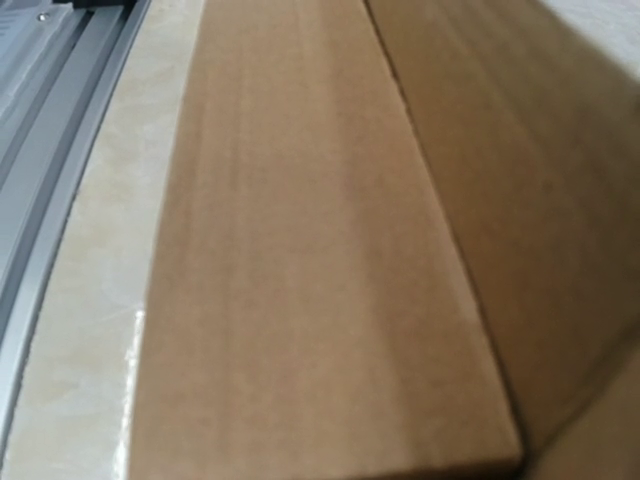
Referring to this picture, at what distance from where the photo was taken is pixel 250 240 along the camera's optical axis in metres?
0.079

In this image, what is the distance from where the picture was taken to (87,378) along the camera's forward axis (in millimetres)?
168

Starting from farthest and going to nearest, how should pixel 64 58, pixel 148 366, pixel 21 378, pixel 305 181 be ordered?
pixel 64 58, pixel 21 378, pixel 305 181, pixel 148 366

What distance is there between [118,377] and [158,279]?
114 mm

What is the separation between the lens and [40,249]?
203mm

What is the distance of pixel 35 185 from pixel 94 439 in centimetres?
13.3

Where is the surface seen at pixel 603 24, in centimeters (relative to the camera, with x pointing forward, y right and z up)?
(37.7, 24.4, 18.2)

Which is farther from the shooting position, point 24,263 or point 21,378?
point 24,263

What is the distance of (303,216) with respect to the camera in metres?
0.083

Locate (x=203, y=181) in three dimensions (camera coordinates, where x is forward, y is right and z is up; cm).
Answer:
(8.8, -2.0, 1.0)

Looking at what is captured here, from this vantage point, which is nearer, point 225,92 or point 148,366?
point 148,366

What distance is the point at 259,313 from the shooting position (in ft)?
0.230

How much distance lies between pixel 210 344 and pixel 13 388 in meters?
0.140

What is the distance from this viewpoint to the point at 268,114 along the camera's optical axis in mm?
101

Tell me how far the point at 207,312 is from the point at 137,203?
16.9 cm

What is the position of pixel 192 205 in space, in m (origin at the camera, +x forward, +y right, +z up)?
(0.084, -0.021, 0.006)

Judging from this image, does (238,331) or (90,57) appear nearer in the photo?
(238,331)

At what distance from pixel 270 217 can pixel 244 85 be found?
0.136ft

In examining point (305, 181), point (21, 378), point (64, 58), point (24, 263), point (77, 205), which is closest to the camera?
point (305, 181)

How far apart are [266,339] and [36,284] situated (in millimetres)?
164

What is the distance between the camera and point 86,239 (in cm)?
20.8

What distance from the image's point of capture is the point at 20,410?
0.518 ft

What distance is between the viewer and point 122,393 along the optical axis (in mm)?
165
